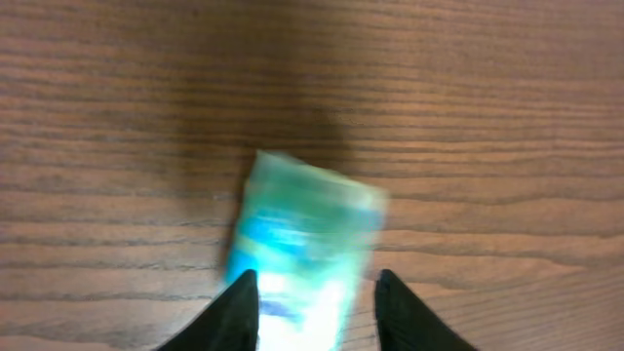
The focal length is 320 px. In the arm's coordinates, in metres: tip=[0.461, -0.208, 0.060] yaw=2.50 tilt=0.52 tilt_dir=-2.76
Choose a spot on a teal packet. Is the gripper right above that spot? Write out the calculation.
Teal packet: pixel (310, 220)
Where the gripper would land: (277, 244)
Gap right in the image ~ 0.016 m
Gap up in the image ~ 0.011 m
Image right, in the arm's axes = (cos(yaw), sin(yaw)) = (cos(2.50), sin(2.50)) = (-0.801, 0.598)
Image up, in the arm's axes = (-sin(yaw), cos(yaw)) = (-0.598, -0.801)
Move = gap right * image right + gap up * image up = 0.016 * (-0.801, 0.598) + 0.011 * (-0.598, -0.801) = (-0.019, 0.001) m
Goal = tip + move = (0.461, -0.208) + (-0.019, 0.001) = (0.442, -0.207) m
Length of the move = sqrt((-0.019)**2 + 0.001**2) = 0.019 m
Lined up (within 0.02 m)? 0.019 < 0.02, so yes
